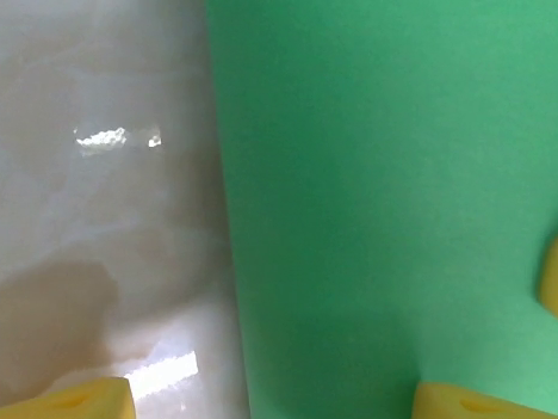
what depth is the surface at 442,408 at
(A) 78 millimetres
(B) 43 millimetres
(A)

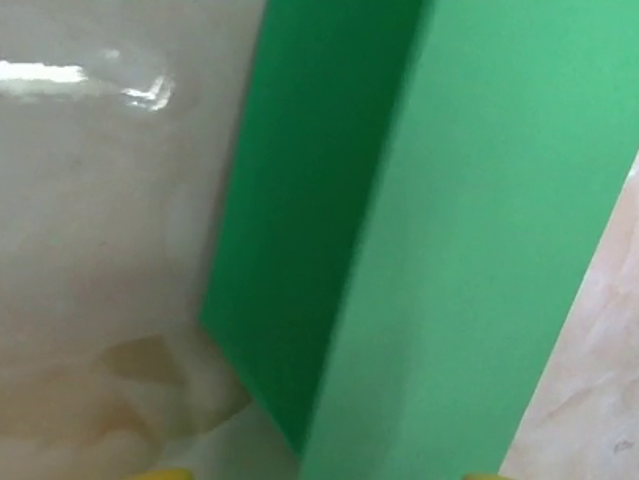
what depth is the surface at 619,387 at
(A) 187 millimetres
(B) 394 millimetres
(A)

